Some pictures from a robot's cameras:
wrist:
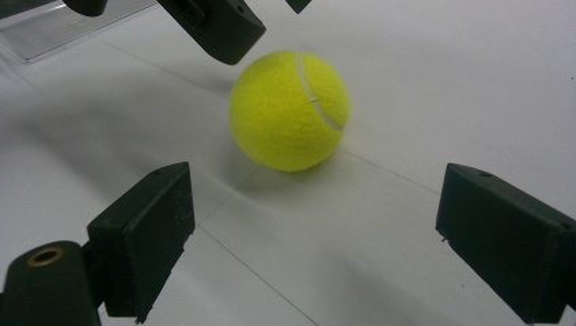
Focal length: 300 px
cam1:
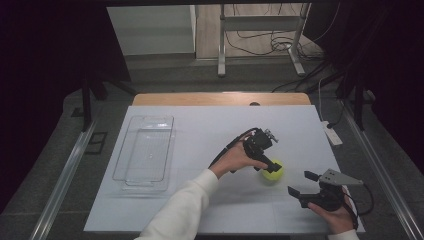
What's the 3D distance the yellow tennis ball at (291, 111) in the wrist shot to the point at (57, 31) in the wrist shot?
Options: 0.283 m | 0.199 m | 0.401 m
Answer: 0.401 m
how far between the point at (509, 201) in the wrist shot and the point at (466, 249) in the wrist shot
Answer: 0.018 m
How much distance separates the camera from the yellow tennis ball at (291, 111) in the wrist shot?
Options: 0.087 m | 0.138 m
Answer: 0.138 m
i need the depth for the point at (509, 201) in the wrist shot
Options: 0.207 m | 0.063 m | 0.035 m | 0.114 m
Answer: 0.063 m
